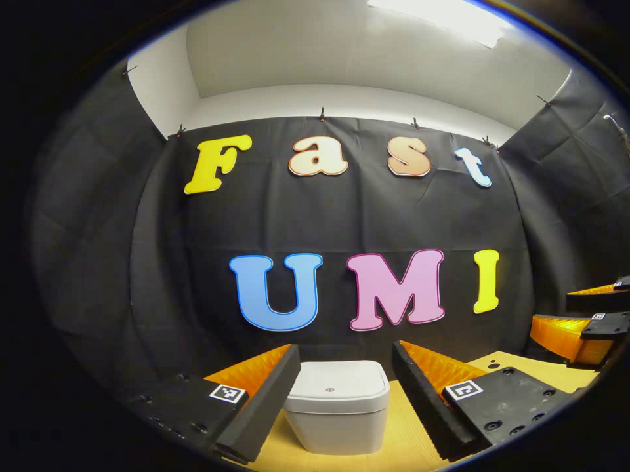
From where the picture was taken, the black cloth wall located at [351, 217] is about 738mm away.
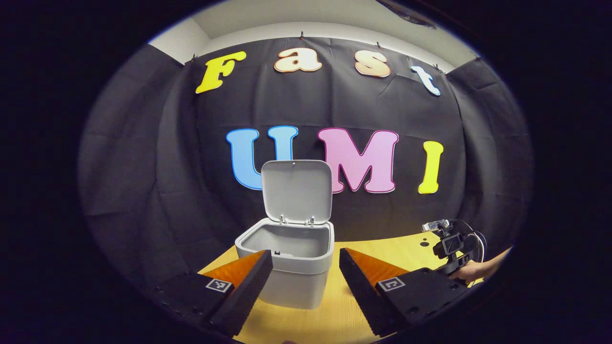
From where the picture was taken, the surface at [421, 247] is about 536mm away.
